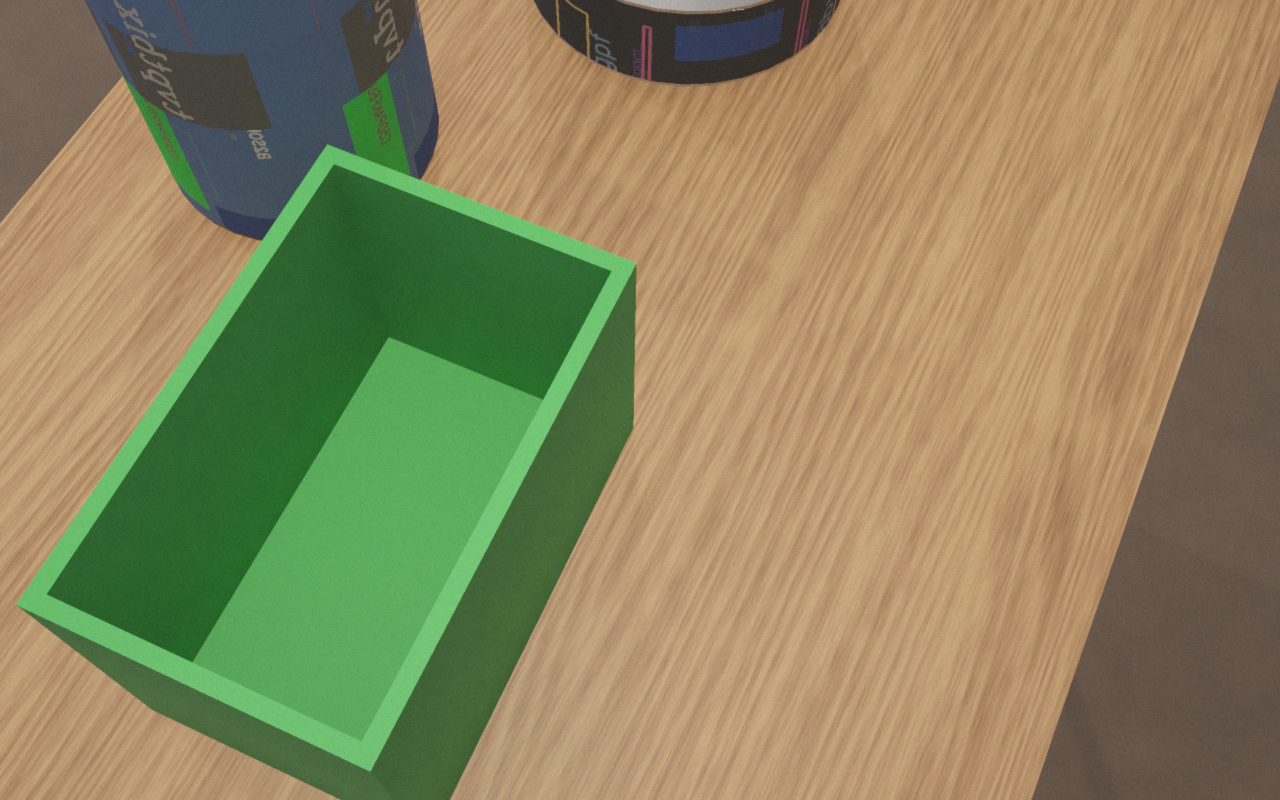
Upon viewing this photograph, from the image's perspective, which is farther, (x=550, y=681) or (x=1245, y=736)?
(x=1245, y=736)

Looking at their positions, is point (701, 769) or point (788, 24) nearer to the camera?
point (701, 769)

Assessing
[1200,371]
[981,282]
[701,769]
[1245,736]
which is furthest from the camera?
[1200,371]

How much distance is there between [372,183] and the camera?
0.818 ft

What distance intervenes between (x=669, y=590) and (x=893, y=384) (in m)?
0.07

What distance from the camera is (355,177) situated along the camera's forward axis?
25.0cm

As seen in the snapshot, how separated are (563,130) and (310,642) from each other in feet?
0.46

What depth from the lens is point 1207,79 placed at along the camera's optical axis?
0.35 meters

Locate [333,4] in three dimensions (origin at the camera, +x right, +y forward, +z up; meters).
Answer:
(-0.059, 0.259, 0.076)

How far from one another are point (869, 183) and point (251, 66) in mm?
149

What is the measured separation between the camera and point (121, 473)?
0.726 feet

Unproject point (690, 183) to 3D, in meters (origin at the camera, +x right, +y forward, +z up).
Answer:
(0.012, 0.332, 0.053)

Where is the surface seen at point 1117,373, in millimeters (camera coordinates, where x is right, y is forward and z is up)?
(109, 309, 6)

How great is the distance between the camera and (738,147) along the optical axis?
13.25 inches

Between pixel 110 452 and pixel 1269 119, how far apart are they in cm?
83.3

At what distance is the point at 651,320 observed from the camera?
0.31 metres

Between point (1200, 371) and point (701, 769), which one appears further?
point (1200, 371)

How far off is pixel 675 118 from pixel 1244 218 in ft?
2.13

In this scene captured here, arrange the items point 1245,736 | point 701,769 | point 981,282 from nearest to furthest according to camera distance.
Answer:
point 701,769, point 981,282, point 1245,736

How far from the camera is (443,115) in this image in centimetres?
34.0

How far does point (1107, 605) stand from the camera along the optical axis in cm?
75.1

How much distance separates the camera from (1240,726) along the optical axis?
722mm

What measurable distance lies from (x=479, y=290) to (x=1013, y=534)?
0.12 m
